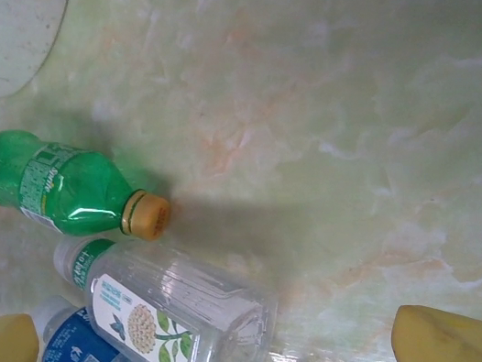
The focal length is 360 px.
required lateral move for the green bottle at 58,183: left
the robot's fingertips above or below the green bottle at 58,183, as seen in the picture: below
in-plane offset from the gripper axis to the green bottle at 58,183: left 0.098 m, then down 0.022 m
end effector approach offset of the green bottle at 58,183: 0.141 m
